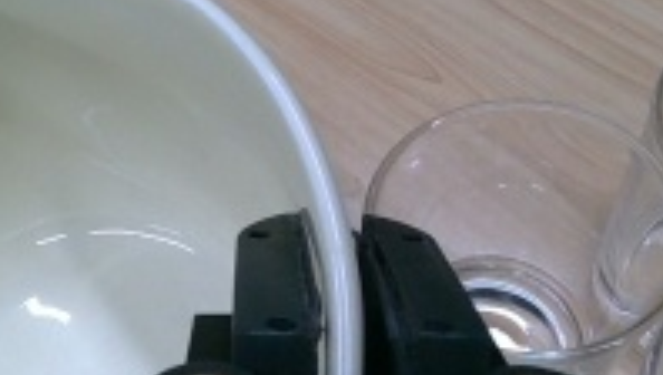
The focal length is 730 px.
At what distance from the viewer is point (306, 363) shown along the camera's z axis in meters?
0.071

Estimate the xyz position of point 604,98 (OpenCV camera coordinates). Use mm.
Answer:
(107, -34, 302)

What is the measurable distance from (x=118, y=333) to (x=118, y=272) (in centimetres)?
1.2

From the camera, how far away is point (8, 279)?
141 millimetres

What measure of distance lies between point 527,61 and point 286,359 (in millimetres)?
270

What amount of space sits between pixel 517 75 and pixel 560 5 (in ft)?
0.152

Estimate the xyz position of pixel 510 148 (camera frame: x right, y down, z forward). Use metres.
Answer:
(0.047, -0.010, 0.201)

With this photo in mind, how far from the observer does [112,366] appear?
138mm

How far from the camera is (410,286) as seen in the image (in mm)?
86

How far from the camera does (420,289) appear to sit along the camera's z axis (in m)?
0.086

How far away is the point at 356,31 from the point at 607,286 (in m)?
0.160

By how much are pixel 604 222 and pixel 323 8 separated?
164 mm

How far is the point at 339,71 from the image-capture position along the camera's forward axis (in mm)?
325

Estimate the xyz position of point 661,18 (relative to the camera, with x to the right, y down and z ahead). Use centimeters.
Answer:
(13.8, -7.0, 32.6)

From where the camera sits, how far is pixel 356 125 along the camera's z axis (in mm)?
306

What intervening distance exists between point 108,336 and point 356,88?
0.199 m

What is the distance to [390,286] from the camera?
0.087 meters

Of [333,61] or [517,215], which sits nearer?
[517,215]

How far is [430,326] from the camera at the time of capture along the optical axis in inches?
3.06
